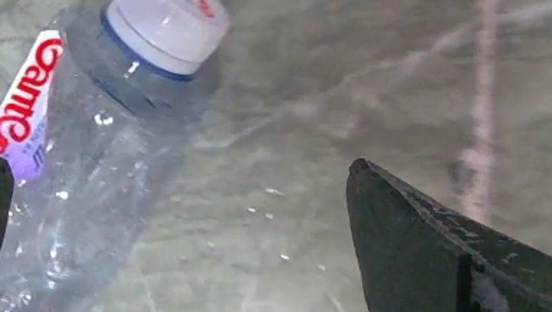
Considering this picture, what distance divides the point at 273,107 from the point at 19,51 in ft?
0.31

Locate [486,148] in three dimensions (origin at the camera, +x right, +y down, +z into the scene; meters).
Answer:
(0.062, -0.003, 0.194)

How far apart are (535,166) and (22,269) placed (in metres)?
0.18

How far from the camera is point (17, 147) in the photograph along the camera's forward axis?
18.9 centimetres

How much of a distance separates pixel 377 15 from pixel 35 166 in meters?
0.12

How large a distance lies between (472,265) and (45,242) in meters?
0.17

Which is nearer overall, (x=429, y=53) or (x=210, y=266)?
(x=429, y=53)

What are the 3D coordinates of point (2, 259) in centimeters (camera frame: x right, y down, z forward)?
(-10.1, 3.9, 22.3)

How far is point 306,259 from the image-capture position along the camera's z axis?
0.680 ft

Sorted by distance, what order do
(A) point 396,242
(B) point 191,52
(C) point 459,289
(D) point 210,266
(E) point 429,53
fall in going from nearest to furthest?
(C) point 459,289
(A) point 396,242
(B) point 191,52
(E) point 429,53
(D) point 210,266

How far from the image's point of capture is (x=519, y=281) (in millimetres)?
83

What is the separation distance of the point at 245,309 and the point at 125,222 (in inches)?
1.97

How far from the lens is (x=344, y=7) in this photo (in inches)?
7.61

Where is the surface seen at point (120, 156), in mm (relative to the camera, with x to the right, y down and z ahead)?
(-54, 0, 211)

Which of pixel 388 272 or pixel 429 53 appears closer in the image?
pixel 388 272

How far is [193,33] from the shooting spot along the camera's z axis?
0.519 feet

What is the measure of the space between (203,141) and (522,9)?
0.10 meters

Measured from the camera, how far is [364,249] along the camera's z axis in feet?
0.46

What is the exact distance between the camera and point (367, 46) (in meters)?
0.19

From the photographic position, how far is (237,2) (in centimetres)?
19.7

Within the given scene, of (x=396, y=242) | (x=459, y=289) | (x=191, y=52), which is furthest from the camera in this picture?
(x=191, y=52)

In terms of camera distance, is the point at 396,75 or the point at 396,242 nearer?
the point at 396,242

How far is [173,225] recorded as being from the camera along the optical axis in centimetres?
21.2
